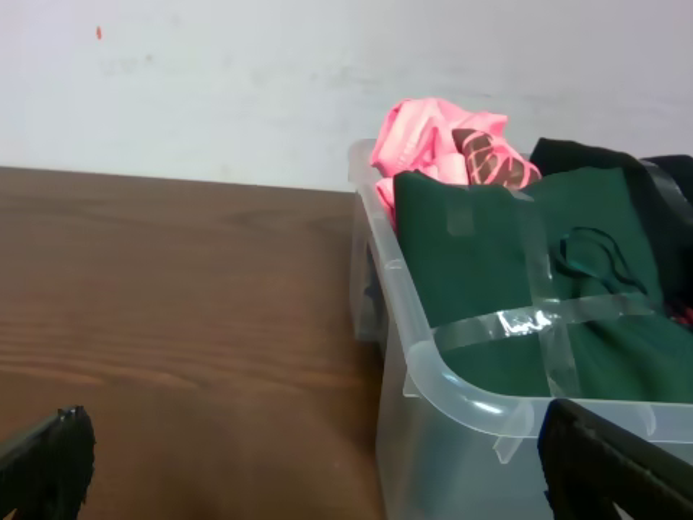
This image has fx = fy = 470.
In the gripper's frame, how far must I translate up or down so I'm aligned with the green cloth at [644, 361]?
down by 2.0 in

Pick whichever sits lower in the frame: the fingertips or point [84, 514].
point [84, 514]

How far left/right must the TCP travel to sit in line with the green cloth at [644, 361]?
right by 5.6 in

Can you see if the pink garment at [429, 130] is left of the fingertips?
no

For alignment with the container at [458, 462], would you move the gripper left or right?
right

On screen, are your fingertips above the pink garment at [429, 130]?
no

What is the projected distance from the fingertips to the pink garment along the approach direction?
~10.3 in

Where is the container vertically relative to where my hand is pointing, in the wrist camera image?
down by 2.9 in

